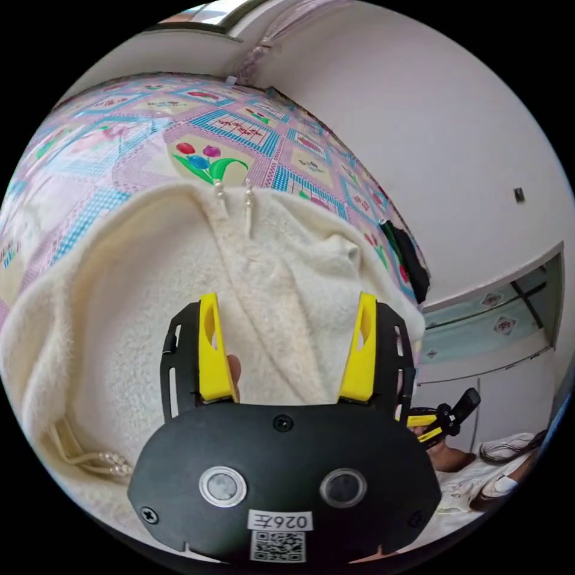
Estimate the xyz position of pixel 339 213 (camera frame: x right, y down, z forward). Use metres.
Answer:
(0.143, -0.209, 0.438)

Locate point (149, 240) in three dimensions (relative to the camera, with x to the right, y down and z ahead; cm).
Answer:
(-15.2, -5.3, 14.7)

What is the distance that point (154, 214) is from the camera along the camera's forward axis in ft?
0.50

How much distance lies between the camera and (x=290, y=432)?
0.138 ft

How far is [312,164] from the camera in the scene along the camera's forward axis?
0.48 metres

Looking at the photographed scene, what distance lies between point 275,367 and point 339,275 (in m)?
0.17

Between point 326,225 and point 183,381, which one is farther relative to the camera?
point 326,225

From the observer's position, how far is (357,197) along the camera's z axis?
59.5 cm

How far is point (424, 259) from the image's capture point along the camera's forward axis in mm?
961

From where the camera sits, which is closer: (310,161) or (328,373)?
(328,373)

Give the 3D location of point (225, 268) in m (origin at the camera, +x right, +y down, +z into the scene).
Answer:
(-0.072, -0.022, 0.188)

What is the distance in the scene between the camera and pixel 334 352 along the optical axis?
215 millimetres

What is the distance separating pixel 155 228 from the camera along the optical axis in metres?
0.15

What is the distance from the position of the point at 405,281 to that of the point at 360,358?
0.70 m

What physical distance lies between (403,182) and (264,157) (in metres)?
0.96

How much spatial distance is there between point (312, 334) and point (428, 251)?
3.956 ft

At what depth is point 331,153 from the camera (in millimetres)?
696

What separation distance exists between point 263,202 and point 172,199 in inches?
5.03

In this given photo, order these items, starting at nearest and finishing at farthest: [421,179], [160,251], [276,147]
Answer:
[160,251] → [276,147] → [421,179]

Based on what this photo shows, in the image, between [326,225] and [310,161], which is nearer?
[326,225]

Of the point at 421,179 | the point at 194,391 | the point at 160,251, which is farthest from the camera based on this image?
the point at 421,179

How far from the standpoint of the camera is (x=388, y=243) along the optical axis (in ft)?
2.00

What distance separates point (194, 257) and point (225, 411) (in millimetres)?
170
